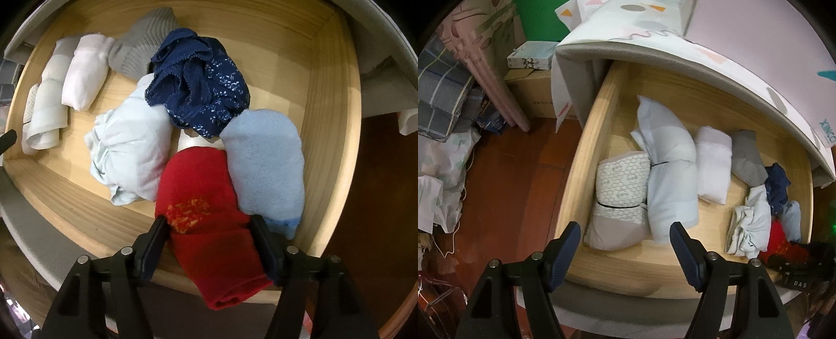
distance from camera to the spot at x=587, y=84? In cm, please. Leave out the unit.

14

Identify the one closer to the camera: the spot at x=645, y=57 or the spot at x=498, y=120.

spot at x=645, y=57

Depth-wise, which is further back, the spot at x=650, y=285 or the spot at x=607, y=207?

spot at x=607, y=207

The spot at x=661, y=264 is how far from the camera? In cm, please. Leave out the unit.

18

Not the pixel distance, the real one: how far is the spot at x=513, y=226 from the spot at x=587, y=84? In cm, please. Leave out the unit.

58

the depth at the spot at x=513, y=226? In cm, please. Leave out the unit.

48

The spot at x=498, y=120 to the spot at x=607, y=207, how far? In cm, please. Leave out the unit.

68

Between the spot at x=661, y=264 and the spot at x=650, y=285, what's the distance? In cm, please. Leave out the unit.

8

